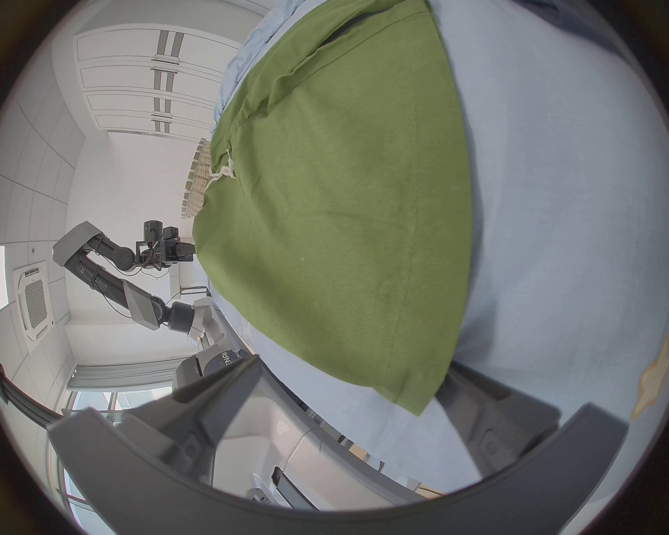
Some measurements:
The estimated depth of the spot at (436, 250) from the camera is 6 centimeters.
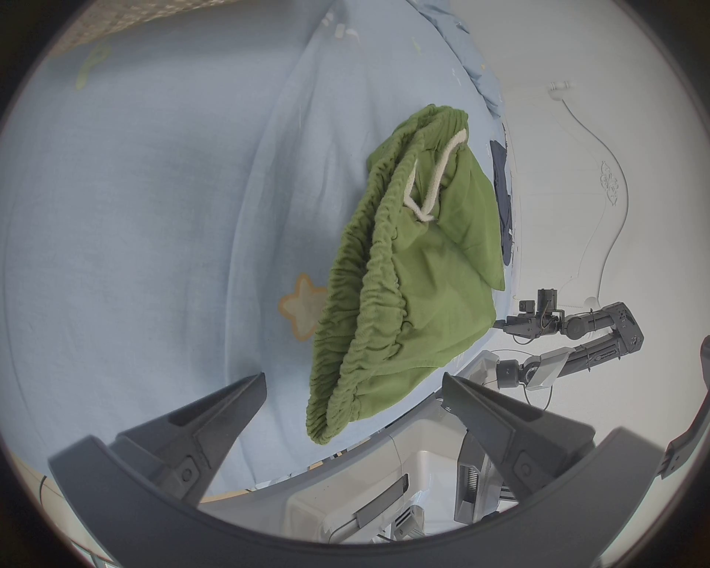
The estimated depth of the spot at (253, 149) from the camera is 8 centimeters.
